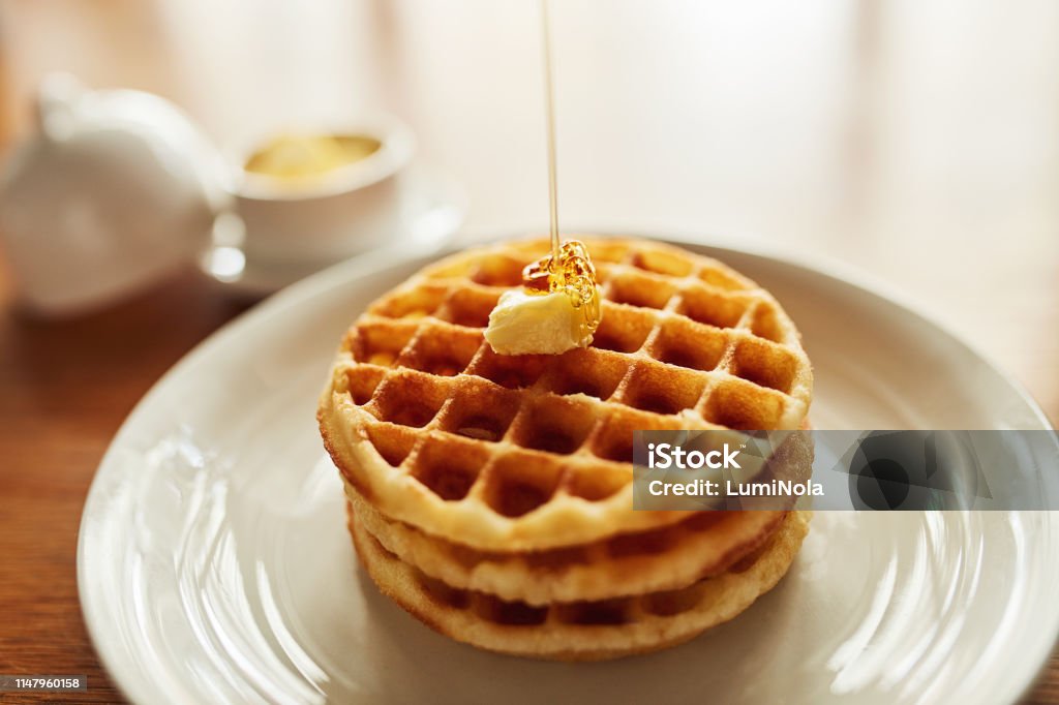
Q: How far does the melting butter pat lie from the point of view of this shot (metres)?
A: Maybe 0.33 m.
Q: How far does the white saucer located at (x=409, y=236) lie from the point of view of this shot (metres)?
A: Maybe 0.49 m.
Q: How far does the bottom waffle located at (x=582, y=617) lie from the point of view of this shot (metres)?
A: Maybe 0.31 m.
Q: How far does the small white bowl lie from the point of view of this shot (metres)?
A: Maybe 0.47 m.
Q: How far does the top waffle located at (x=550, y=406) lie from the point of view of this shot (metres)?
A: Maybe 0.32 m.
